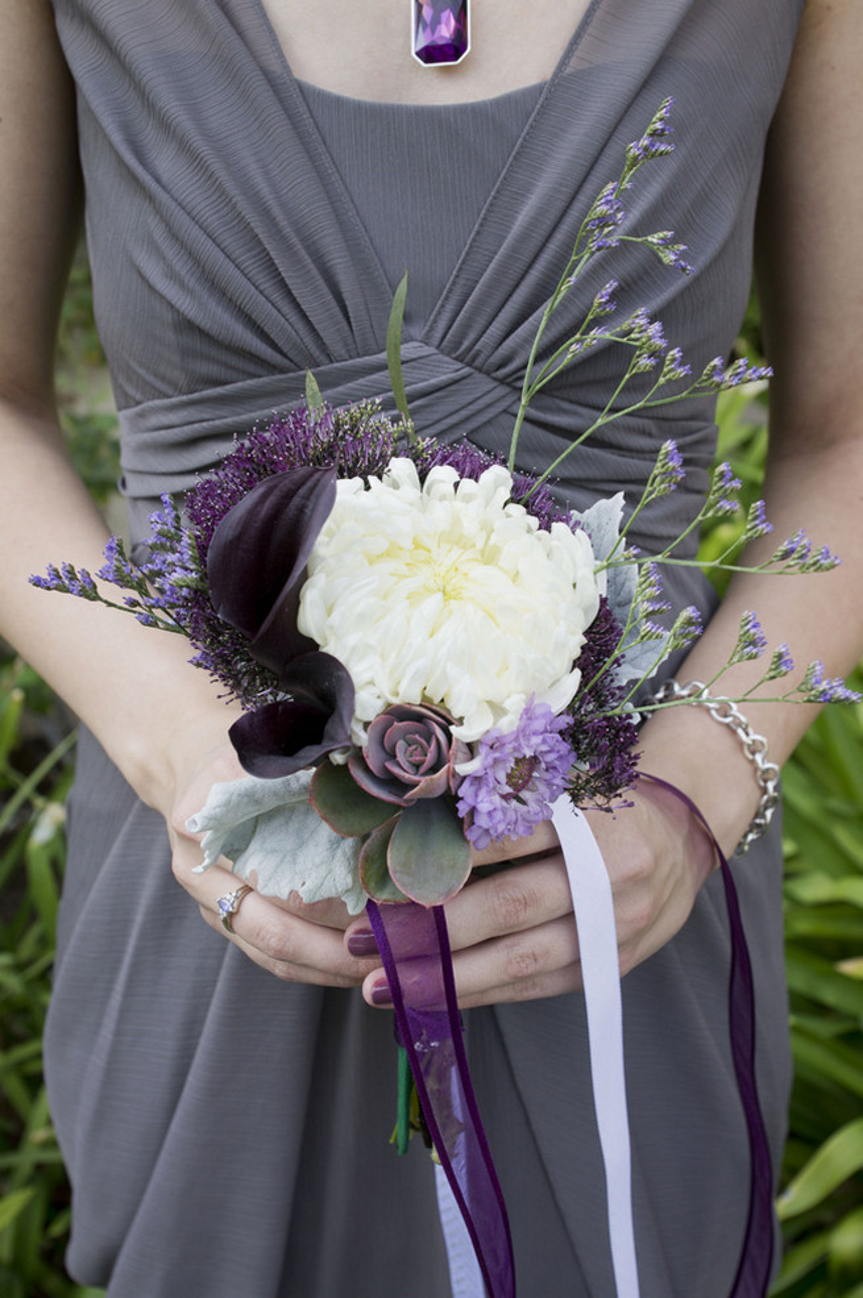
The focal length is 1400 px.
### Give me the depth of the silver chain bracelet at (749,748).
I'd say 65.1 cm.

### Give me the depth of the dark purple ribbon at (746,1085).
I'd say 62.1 cm.

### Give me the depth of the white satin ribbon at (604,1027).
I'd say 52.2 cm.

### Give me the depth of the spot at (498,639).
I'd say 44.3 cm.

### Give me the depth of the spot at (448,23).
I'd say 63.2 cm.

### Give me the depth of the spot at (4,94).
I'd say 65.0 cm.

